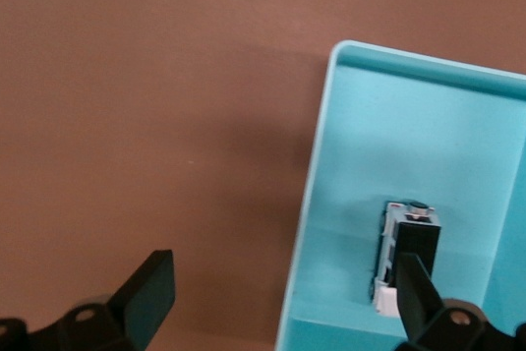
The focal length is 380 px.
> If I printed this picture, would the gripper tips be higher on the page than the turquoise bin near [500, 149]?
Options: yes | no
no
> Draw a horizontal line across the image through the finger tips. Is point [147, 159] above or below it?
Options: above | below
above
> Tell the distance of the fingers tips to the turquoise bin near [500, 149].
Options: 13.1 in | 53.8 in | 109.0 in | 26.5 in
13.1 in
